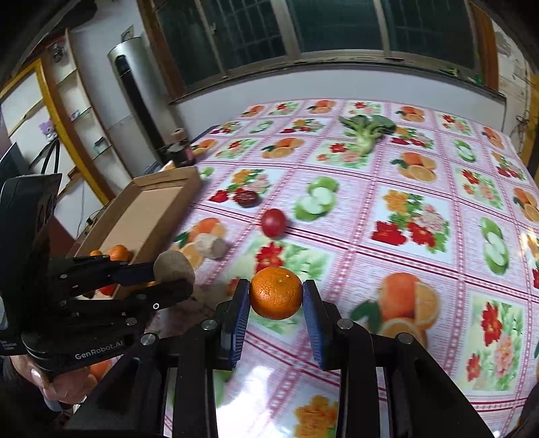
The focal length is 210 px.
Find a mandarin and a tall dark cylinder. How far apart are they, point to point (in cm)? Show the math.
Mandarin: pixel (275, 298), depth ≈ 10.9 cm
Tall dark cylinder: pixel (135, 94), depth ≈ 120.5 cm
Difference across the image ≈ 174.5 cm
Depth difference = 120.5 - 10.9 = 109.6 cm
Straight-line distance = √(difference across the image² + depth difference²) = √(174.5² + 109.6²) = 206.1 cm
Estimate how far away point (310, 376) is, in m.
0.129
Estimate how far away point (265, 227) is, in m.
0.221
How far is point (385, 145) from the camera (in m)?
0.315
